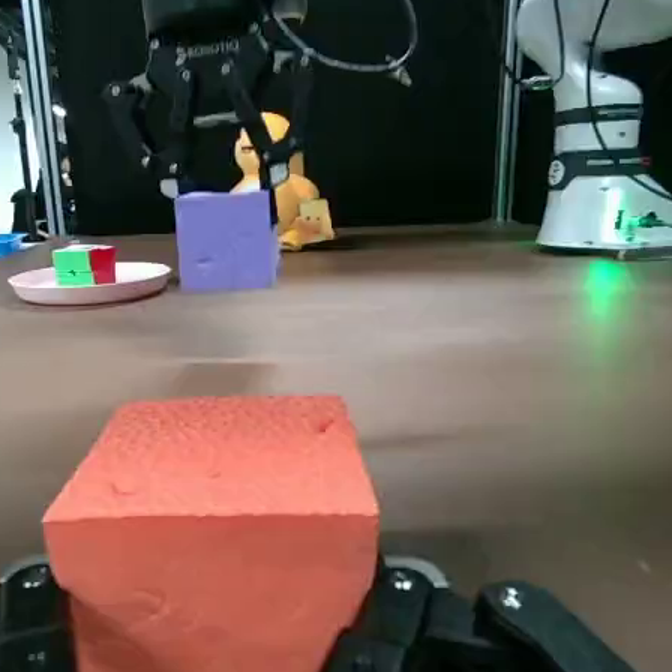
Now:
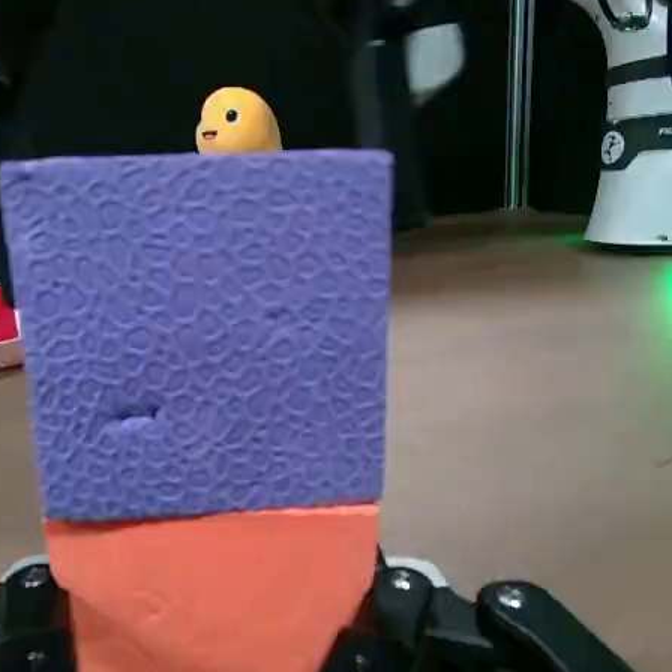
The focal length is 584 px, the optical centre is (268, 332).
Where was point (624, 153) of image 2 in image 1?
[564, 177]
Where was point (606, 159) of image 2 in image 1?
[552, 181]
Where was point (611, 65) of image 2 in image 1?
[557, 110]
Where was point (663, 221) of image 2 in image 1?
[589, 230]
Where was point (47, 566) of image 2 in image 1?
on the gripper
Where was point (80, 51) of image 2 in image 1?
[136, 73]
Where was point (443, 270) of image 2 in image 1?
[421, 260]
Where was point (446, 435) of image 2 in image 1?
[391, 329]
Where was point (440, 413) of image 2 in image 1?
[391, 322]
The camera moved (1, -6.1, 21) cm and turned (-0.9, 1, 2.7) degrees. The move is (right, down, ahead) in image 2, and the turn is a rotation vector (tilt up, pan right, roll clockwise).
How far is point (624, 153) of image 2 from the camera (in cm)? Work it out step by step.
In image 1: (564, 177)
Lens distortion: small
Without the rotation = (564, 177) rotated by (0.9, -1, -2.7) degrees = (545, 155)
Disparity in x = 545 - 624 = -79 px
Pixels from centre = 545 - 268 = 277 px
Depth = (focal length * move right - pixels from centre * move ahead) / disparity = (584 * 1 - 277 * 21) / (-79) = (584 - 5817) / (-79) = -5233 / (-79) = 66.2 cm
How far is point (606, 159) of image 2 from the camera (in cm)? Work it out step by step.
In image 1: (552, 181)
Lens distortion: small
Without the rotation = (552, 181) rotated by (0.9, -1, -2.7) degrees = (533, 160)
Disparity in x = 533 - 606 = -73 px
Pixels from centre = 533 - 268 = 265 px
Depth = (focal length * move right - pixels from centre * move ahead) / disparity = (584 * 1 - 265 * 21) / (-73) = (584 - 5565) / (-73) = -4981 / (-73) = 68.2 cm
